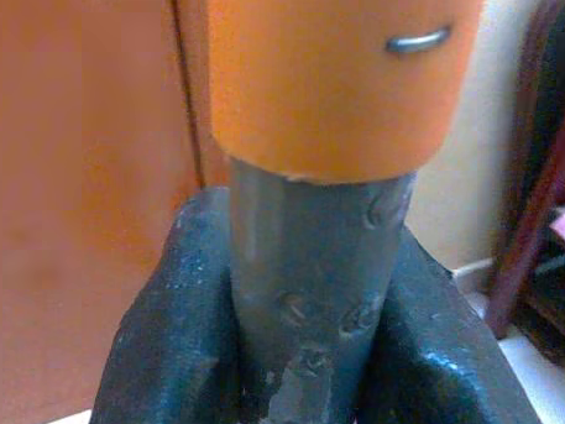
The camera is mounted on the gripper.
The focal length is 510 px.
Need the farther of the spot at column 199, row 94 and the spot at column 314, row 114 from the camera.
the spot at column 199, row 94

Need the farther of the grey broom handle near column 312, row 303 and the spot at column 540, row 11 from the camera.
the spot at column 540, row 11

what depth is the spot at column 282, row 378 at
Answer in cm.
around 6.6 centimeters

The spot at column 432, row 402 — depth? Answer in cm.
around 6.0 centimeters

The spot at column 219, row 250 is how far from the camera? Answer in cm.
around 7.0 centimeters

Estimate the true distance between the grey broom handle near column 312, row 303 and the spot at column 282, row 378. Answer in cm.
around 1.4 centimeters

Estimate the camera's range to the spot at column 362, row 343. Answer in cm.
around 6.6 centimeters

